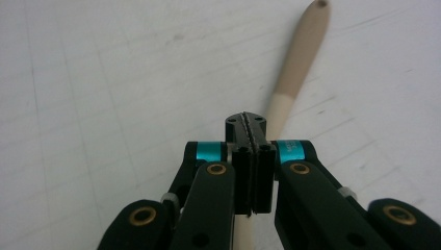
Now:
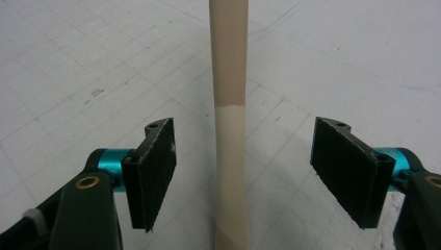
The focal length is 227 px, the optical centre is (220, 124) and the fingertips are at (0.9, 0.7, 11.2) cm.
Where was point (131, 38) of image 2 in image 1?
out of view
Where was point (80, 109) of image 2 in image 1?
[161, 47]
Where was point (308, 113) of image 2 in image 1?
[351, 117]
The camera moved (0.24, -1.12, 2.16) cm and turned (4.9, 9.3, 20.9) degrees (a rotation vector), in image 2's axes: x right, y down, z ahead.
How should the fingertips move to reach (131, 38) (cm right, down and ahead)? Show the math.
Match in image 1: out of view, so can't triangulate
Estimated depth: about 19.5 cm
Right of the camera = (x - centre x) * depth / focal length = (131 - 220) * 19.5 / 227 = -7.6 cm
Down from the camera = (y - centre y) * depth / focal length = (38 - 124) * 19.5 / 227 = -7.4 cm
Offset = (right, down, depth) - fingertips = (-7.6, -7.4, 19.5) - (0.9, 0.7, 11.2) = (-8.5, -8.1, 8.3) cm
If I closed now, would that point be between the fingertips? no
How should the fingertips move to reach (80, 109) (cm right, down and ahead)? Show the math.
Match in image 1: (161, 47)
Lens distortion: small
With the camera's turn undone = (161, 47) rotated by (-4.9, -9.3, -20.9) degrees = (100, 97)
Parallax in x = 100 - 80 = 20 px
Pixels from centre = 100 - 220 = -120 px
Depth = (focal length * move right - pixels from centre * move ahead) / parallax = (227 * 0.24 - (-120) * 2.16) / 20 = (54.48 - (-259.2)) / 20 = 313.68 / 20 = 15.7 cm
Right of the camera = (x - centre x) * depth / focal length = (80 - 220) * 15.7 / 227 = -9.7 cm
Down from the camera = (y - centre y) * depth / focal length = (109 - 124) * 15.7 / 227 = -1.0 cm
Offset = (right, down, depth) - fingertips = (-9.7, -1.0, 15.7) - (0.9, 0.7, 11.2) = (-10.6, -1.7, 4.5) cm
If I closed now, would that point be between the fingertips? no
